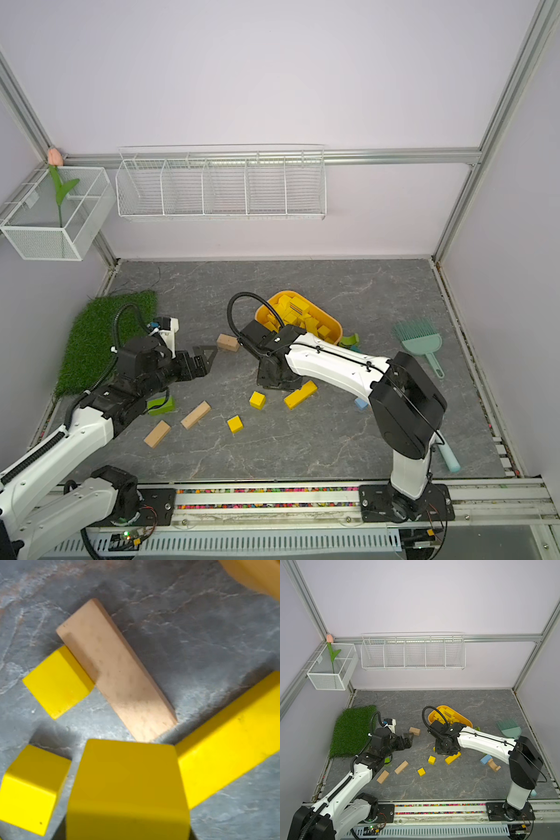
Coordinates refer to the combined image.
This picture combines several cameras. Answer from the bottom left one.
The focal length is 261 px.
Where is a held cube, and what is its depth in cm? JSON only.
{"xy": [127, 798], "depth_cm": 6.9}
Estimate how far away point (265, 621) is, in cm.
13.6
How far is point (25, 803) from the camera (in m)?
0.141
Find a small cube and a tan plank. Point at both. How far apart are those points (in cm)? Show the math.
Small cube: at (57, 681), depth ≈ 12.7 cm
Tan plank: at (116, 673), depth ≈ 13.4 cm
Offset across the image ≈ 2.9 cm
Depth offset = 13.4 - 12.7 = 0.7 cm
Total distance = √(offset across the image² + depth offset²) = √(2.9² + 0.7²) = 3.0 cm
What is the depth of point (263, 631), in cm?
13.7
